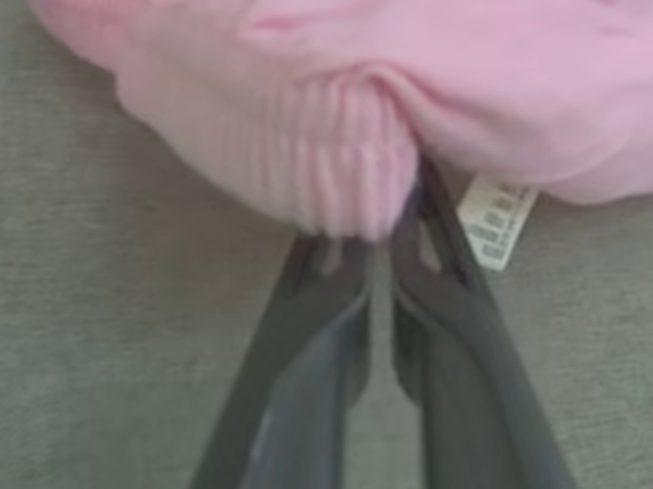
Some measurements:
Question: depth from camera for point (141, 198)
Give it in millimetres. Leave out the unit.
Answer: 184

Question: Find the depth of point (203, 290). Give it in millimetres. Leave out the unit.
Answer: 181

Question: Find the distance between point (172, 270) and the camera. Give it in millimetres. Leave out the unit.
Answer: 180

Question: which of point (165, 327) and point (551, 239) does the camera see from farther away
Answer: point (551, 239)

